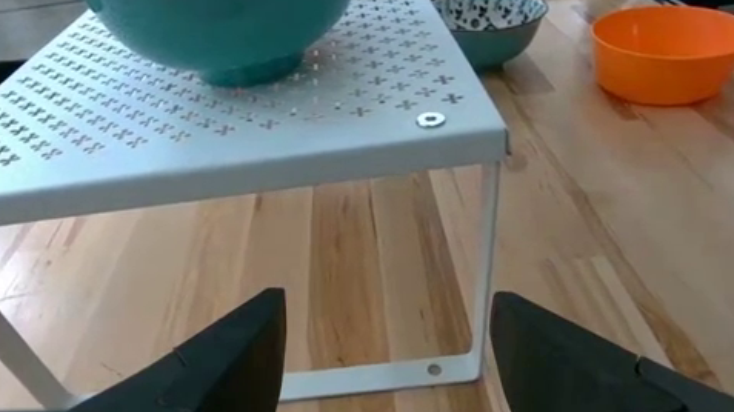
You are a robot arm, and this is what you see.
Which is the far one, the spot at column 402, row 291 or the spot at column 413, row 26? Farther: the spot at column 402, row 291
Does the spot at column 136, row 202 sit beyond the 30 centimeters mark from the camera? No
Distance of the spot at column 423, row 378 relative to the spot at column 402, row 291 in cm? About 6.0 centimeters.
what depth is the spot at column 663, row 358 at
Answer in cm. The depth is 23.7 centimeters.
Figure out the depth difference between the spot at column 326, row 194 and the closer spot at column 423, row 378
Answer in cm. 13.2 centimeters behind.
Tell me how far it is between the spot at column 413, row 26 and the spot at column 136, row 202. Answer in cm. Best guess: 14.5 centimeters.
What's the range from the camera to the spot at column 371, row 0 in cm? Roughly 27.5 centimeters from the viewpoint.
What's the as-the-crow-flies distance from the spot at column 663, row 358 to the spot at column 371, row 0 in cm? I'd say 23.5 centimeters.
